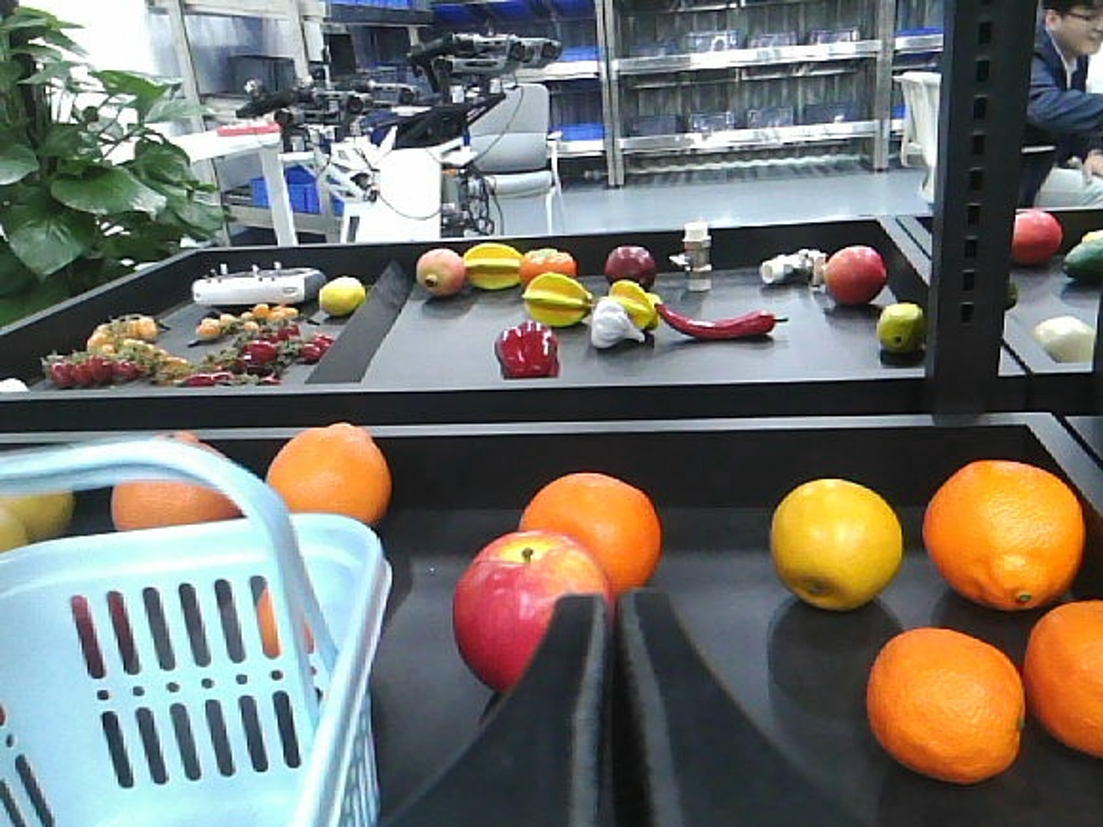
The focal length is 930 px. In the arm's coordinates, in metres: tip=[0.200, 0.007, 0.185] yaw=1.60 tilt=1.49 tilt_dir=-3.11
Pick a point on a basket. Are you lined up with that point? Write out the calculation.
Basket: pixel (187, 769)
Where the gripper would land if it went straight down: below the picture
Gap right in the picture ≈ -0.228 m
Gap up in the picture ≈ 0.267 m
Picture right, in the arm's axes = (cos(yaw), sin(yaw)) = (cos(1.60), sin(1.60)) = (-0.029, 1.000)
Picture up, in the arm's axes = (-sin(yaw), cos(yaw)) = (-1.000, -0.029)
Move = gap right × picture right + gap up × picture up = -0.228 × (-0.029, 1.000) + 0.267 × (-1.000, -0.029) = (-0.260, -0.236) m
Target = tip + move = (0.200, 0.007) + (-0.260, -0.236) = (-0.060, -0.229) m
Distance to move = √((-0.260)² + (-0.236)²) = 0.351 m
Lined up (within 0.02 m)? 0.351 ≥ 0.02, so no
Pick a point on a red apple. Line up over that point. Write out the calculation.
Red apple: pixel (514, 580)
Where the gripper would land if it went straight down: below the picture
Gap right in the picture ≈ -0.065 m
Gap up in the picture ≈ 0.353 m
Picture right, in the arm's axes = (cos(yaw), sin(yaw)) = (cos(1.60), sin(1.60)) = (-0.029, 1.000)
Picture up, in the arm's axes = (-sin(yaw), cos(yaw)) = (-1.000, -0.029)
Move = gap right × picture right + gap up × picture up = -0.065 × (-0.029, 1.000) + 0.353 × (-1.000, -0.029) = (-0.351, -0.075) m
Target = tip + move = (0.200, 0.007) + (-0.351, -0.075) = (-0.151, -0.068) m
Distance to move = √((-0.351)² + (-0.075)²) = 0.359 m
Lined up before moving (within 0.02 m)? 0.359 ≥ 0.02, so no
